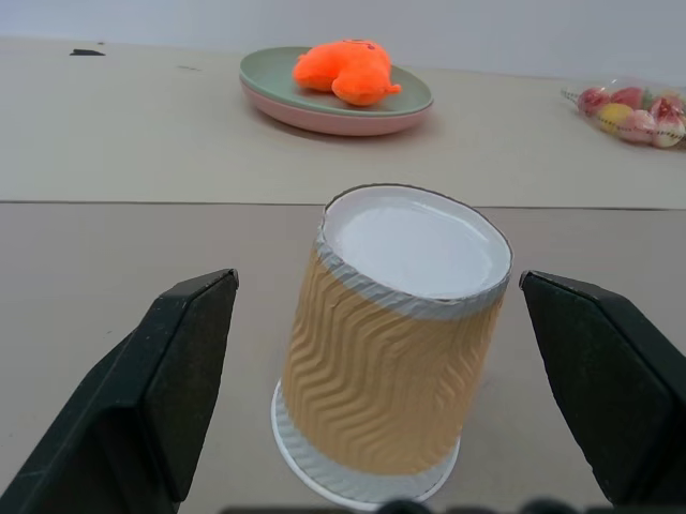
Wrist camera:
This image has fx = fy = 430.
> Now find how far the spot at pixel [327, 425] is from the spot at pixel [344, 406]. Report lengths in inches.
0.5in
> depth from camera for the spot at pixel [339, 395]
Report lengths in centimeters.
12.2cm
